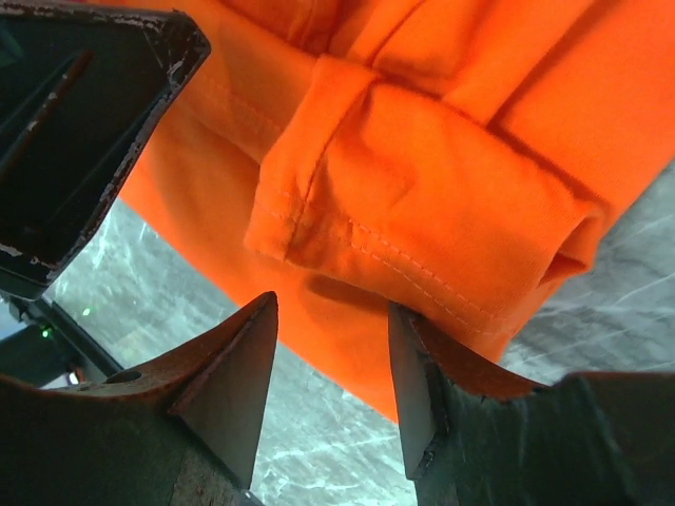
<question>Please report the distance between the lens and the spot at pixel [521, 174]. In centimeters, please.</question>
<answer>~10.2 cm.</answer>
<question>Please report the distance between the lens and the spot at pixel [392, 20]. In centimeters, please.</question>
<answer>~11.1 cm.</answer>
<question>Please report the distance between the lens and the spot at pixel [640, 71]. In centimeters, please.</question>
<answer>~9.3 cm.</answer>
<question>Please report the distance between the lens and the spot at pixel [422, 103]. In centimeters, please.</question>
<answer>~10.7 cm.</answer>
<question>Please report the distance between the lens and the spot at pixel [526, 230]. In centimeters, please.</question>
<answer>~10.2 cm.</answer>
